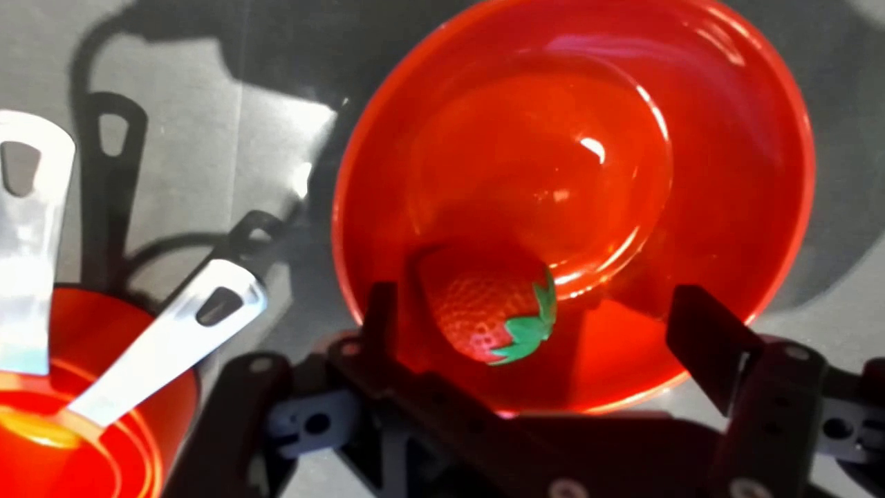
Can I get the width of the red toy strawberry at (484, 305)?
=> 4.6 centimetres
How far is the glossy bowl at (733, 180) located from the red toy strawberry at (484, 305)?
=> 9.4 centimetres
